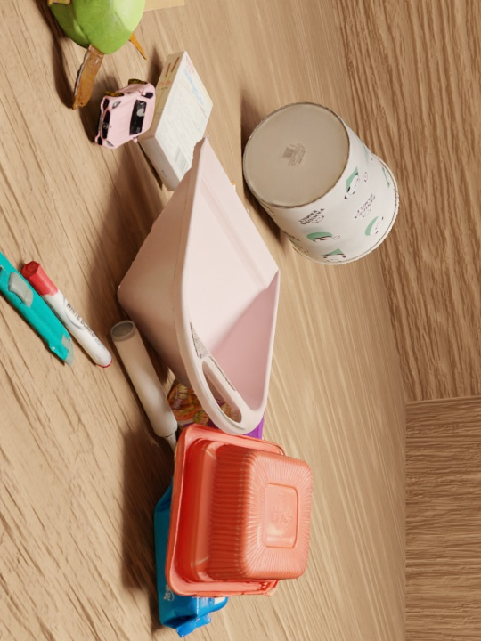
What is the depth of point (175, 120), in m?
0.963
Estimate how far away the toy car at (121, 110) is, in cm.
82.8
